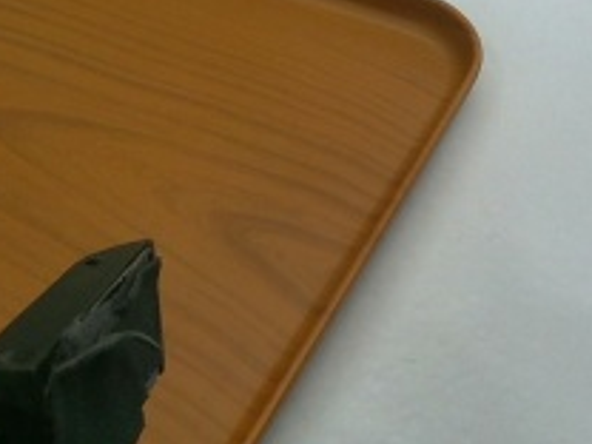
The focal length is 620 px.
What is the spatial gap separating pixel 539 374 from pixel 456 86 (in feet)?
0.35

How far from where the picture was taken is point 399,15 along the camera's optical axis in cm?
24.0

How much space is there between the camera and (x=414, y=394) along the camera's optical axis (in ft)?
0.53

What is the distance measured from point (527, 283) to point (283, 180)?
0.269ft

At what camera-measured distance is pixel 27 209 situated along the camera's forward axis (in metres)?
0.20

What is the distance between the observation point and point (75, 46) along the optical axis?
24.7 cm

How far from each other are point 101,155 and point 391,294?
0.357ft

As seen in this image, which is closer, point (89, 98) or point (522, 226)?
point (522, 226)

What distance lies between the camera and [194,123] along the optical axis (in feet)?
0.72

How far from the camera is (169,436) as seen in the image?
157mm

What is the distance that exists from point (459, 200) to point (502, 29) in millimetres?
86

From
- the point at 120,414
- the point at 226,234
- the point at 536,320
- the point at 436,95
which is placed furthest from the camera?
the point at 436,95

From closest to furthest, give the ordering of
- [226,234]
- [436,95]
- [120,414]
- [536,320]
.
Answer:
[120,414] < [536,320] < [226,234] < [436,95]

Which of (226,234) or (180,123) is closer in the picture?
(226,234)

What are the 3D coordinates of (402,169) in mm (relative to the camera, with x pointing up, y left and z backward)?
(17, -35, -201)

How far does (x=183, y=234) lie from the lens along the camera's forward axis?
19.2 centimetres

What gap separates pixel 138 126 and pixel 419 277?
4.36 inches

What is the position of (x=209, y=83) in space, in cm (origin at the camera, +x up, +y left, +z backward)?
(5.0, 3.1, -22.9)

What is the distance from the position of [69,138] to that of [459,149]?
134 millimetres

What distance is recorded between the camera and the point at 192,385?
164 millimetres

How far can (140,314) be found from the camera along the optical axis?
3.65 inches

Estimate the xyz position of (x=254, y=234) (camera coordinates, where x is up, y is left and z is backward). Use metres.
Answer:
(-0.004, 0.012, -0.190)

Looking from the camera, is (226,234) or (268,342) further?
(226,234)
